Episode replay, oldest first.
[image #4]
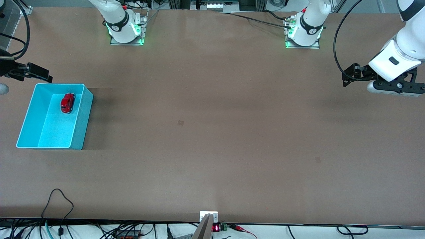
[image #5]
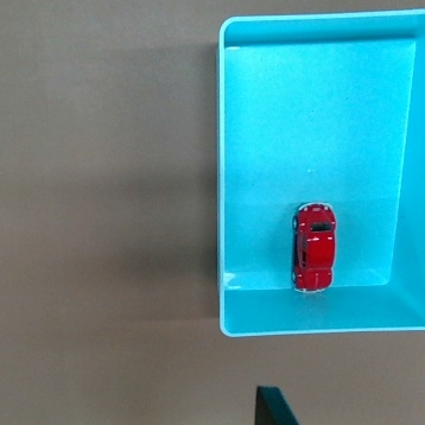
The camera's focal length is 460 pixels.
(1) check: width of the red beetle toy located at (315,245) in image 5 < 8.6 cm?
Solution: yep
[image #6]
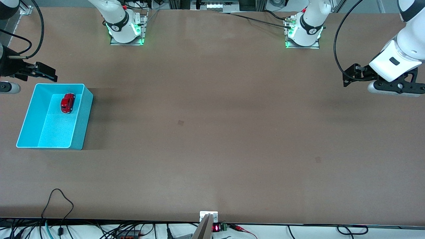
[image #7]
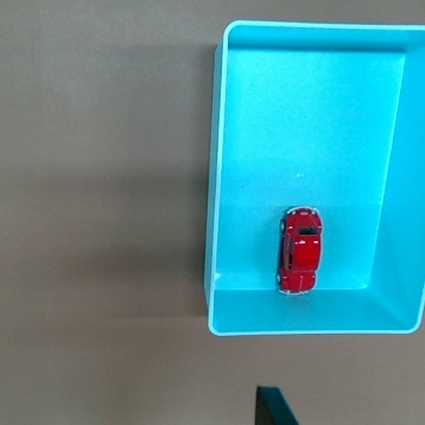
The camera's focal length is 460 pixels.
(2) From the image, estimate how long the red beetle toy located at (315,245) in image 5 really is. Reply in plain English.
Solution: The longest visible dimension of the red beetle toy located at (315,245) in image 5 is 10.7 cm.
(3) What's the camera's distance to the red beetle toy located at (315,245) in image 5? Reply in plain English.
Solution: From the lens, the red beetle toy located at (315,245) in image 5 is about 53.4 cm away.
